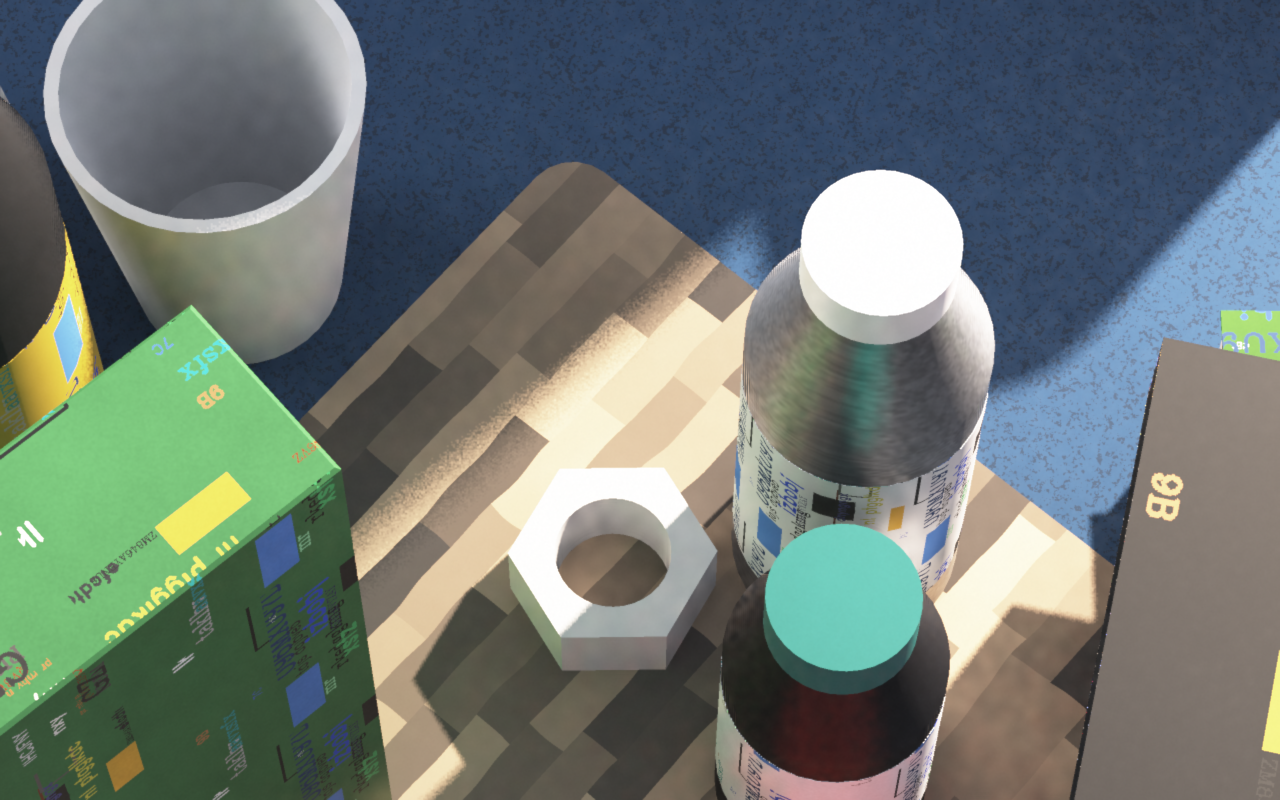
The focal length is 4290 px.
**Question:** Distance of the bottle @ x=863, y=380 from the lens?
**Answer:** approximately 81.5 cm

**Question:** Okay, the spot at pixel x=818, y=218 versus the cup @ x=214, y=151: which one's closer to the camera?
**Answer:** the spot at pixel x=818, y=218

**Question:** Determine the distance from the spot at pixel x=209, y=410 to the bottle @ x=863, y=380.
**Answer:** approximately 13.7 cm

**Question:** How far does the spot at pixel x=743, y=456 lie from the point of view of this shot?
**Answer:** approximately 87.4 cm

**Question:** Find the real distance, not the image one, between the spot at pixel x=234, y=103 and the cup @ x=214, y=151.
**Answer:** approximately 1.9 cm

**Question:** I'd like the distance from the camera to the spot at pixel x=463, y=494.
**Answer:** approximately 93.7 cm

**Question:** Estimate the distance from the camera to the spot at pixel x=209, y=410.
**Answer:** approximately 74.5 cm

